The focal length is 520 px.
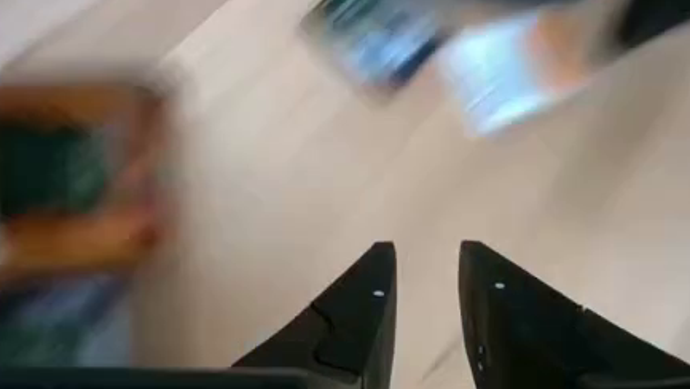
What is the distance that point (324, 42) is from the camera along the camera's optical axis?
1.054ft

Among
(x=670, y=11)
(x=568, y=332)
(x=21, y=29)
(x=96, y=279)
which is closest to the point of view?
(x=568, y=332)

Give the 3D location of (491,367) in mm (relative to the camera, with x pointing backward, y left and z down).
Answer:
(-80, -23, 27)

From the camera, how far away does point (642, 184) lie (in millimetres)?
368

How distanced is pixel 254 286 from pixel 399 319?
87 millimetres

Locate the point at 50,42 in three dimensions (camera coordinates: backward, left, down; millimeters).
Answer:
(-279, 159, -82)

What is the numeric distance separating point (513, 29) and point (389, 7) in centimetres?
9.5

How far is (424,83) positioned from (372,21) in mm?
53

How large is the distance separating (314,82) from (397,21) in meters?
0.073

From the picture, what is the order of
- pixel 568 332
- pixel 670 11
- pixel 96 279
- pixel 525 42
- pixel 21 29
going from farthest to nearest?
pixel 525 42 > pixel 670 11 > pixel 21 29 > pixel 96 279 > pixel 568 332

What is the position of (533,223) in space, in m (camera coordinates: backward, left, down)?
(-0.338, -0.125, 0.019)

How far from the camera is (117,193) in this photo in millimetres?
229

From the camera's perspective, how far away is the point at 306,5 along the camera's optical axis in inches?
12.69

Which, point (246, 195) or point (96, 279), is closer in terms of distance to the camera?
point (96, 279)

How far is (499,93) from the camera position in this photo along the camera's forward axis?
1.144 ft

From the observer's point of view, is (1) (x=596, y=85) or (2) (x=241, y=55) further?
(1) (x=596, y=85)

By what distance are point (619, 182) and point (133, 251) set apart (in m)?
0.320

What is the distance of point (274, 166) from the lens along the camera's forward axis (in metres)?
0.300

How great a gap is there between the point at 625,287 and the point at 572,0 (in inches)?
8.46

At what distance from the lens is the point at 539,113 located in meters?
0.355

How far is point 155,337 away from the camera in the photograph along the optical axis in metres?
0.269

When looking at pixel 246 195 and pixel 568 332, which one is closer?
pixel 568 332

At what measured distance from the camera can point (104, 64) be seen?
285 millimetres
